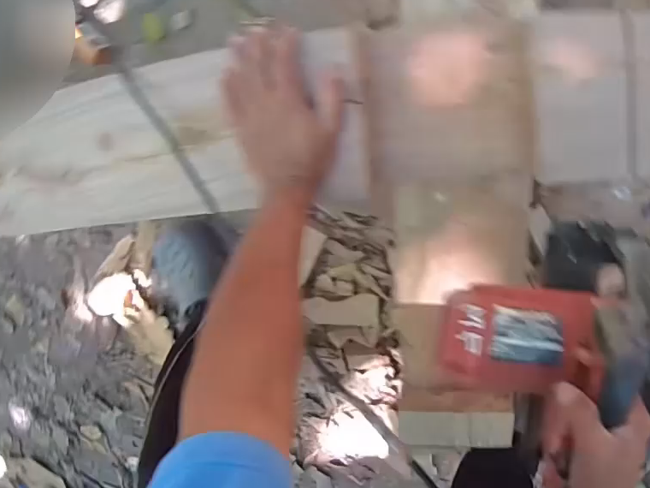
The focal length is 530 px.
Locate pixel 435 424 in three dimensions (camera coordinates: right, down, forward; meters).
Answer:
(0.155, 0.268, 0.732)

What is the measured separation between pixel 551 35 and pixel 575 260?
23.2 centimetres

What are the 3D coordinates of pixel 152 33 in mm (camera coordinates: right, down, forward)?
(-378, -424, 991)

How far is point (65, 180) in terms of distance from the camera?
1.974ft

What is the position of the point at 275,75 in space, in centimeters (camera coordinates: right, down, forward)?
(-5.2, -16.0, 48.8)

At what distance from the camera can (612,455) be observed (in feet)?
1.034

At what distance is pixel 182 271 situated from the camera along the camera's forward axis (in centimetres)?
97.0

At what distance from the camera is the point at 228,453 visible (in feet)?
0.853

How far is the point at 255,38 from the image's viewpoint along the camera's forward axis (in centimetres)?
49.3

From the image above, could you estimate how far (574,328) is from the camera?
1.303 feet

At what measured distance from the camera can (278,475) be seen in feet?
0.898

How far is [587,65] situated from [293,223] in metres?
0.316

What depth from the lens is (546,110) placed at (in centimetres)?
46.6

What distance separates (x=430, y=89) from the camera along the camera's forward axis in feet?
1.825
